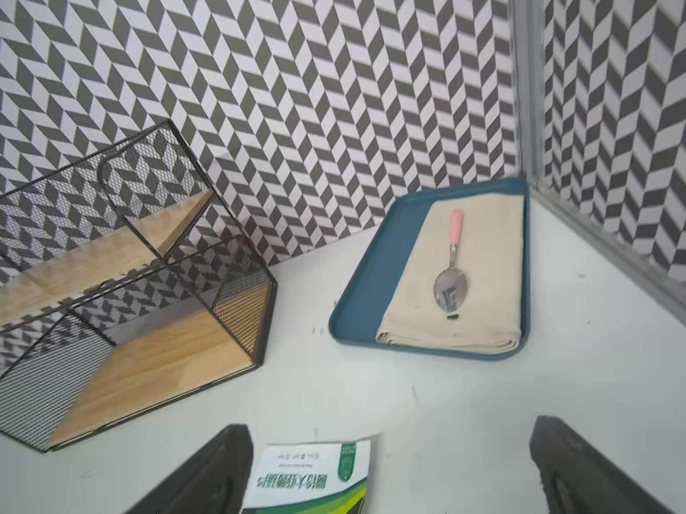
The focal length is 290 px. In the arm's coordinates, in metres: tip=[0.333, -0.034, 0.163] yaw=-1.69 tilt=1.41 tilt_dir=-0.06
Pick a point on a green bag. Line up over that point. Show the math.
Green bag: at (312, 475)
Spot straight below the gripper: below the image
Error right in the image ~ -0.097 m
Error up in the image ~ 0.049 m
Image right, in the arm's axes = (cos(yaw), sin(yaw)) = (cos(-1.69), sin(-1.69)) = (-0.119, -0.993)
Image up, in the arm's axes = (-sin(yaw), cos(yaw)) = (0.993, -0.119)
Move = error right * image right + error up * image up = -0.097 * (-0.119, -0.993) + 0.049 * (0.993, -0.119) = (0.060, 0.090) m
Target = tip + move = (0.333, -0.034) + (0.060, 0.090) = (0.393, 0.056) m
Distance to move = sqrt(0.060**2 + 0.090**2) = 0.108 m
Already lined up (within 0.02 m)? 0.108 >= 0.02, so no
